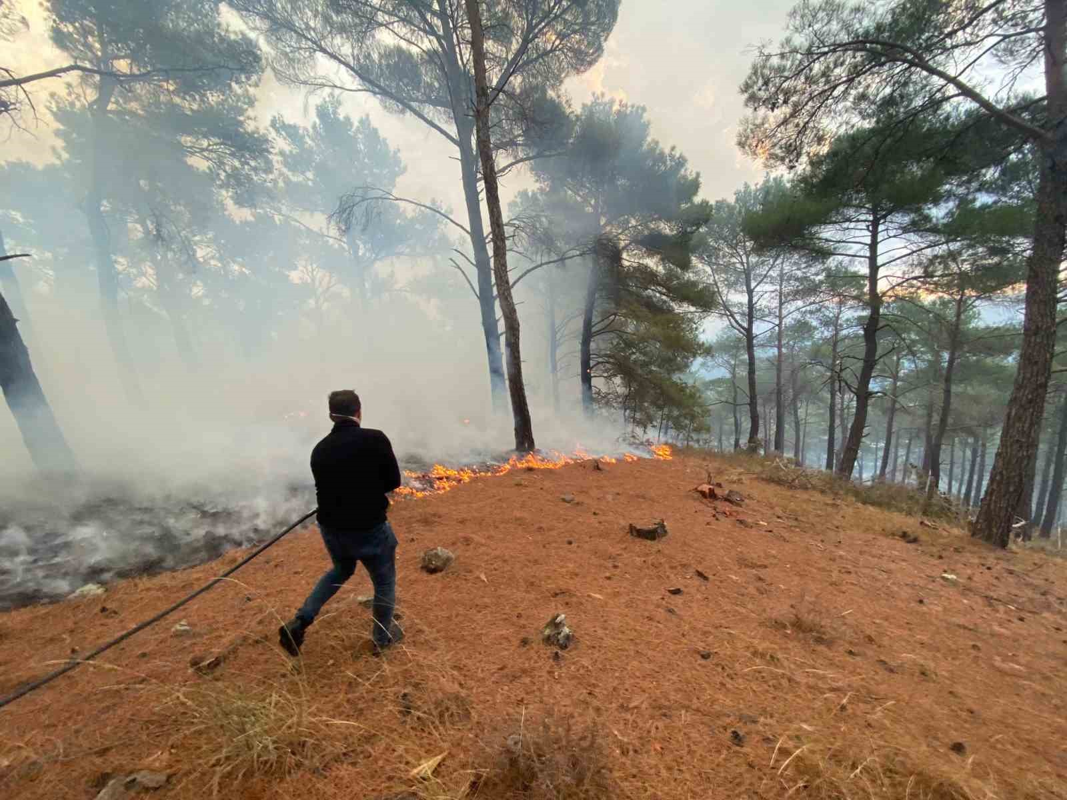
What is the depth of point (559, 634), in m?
2.846
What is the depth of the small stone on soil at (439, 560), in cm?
394.9
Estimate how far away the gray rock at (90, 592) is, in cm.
395.5
